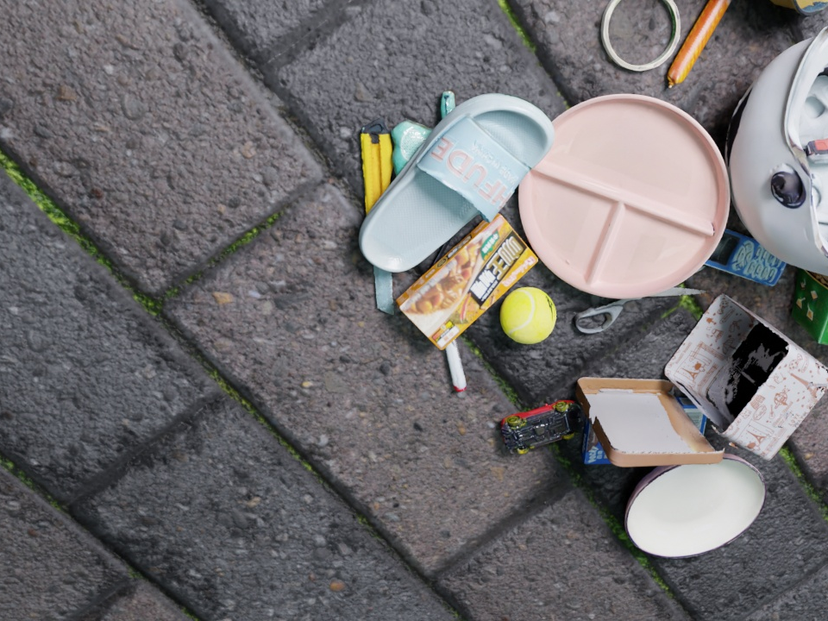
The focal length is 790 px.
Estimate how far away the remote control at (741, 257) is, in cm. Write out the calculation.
Edge pixels: (716, 247), (783, 271)
Actual span parallel to the image plane ≈ 8.6 cm
Apparent span = √((783 − 716)² + (271 − 247)²) = 71 px
Depth = focal length × actual span / apparent span = 790 × 8.6 / 71 = 95.7 cm
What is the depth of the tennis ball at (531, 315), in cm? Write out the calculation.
Edge pixels: (527, 286), (527, 344)
Actual span parallel to the image plane ≈ 6.7 cm
Apparent span = 344 − 286 = 58 px
Depth = focal length × actual span / apparent span = 790 × 6.7 / 58 = 91.3 cm
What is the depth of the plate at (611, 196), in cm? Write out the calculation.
Edge pixels: (518, 196), (729, 196)
Actual span parallel to the image plane ≈ 23.3 cm
Apparent span = 729 − 518 = 211 px
Depth = focal length × actual span / apparent span = 790 × 23.3 / 211 = 87.2 cm
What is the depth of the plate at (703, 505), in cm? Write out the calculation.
Edge pixels: (624, 521), (765, 494)
Actual span parallel to the image plane ≈ 19.1 cm
Apparent span = √((765 − 624)² + (521 − 494)²) = 144 px
Depth = focal length × actual span / apparent span = 790 × 19.1 / 144 = 104.8 cm
